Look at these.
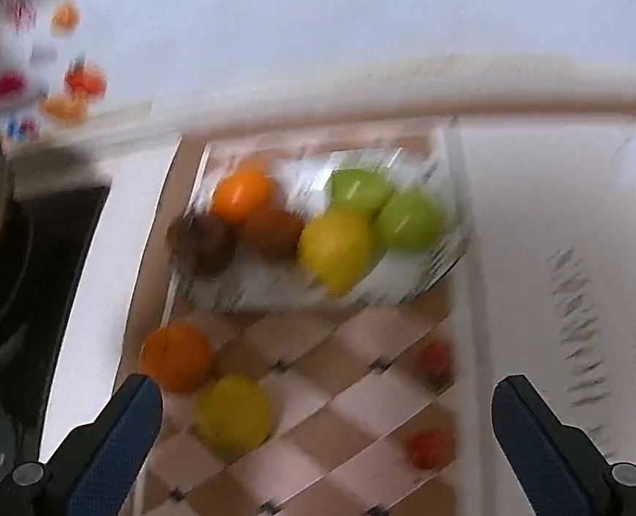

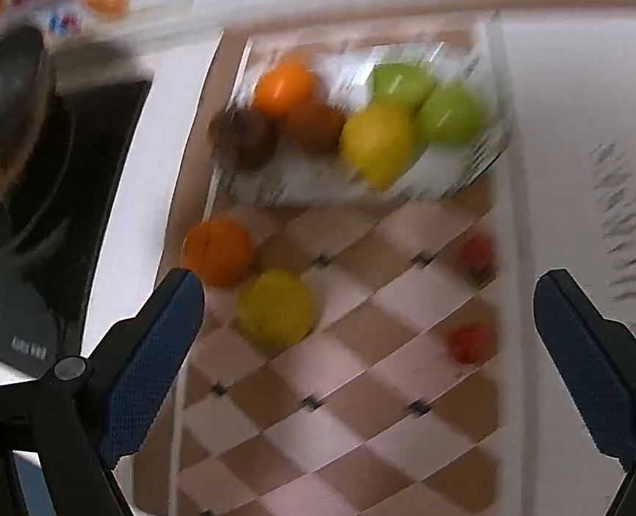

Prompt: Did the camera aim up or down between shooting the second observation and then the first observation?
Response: Up

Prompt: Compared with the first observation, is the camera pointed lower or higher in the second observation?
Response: Lower

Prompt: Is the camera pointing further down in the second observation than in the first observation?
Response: Yes

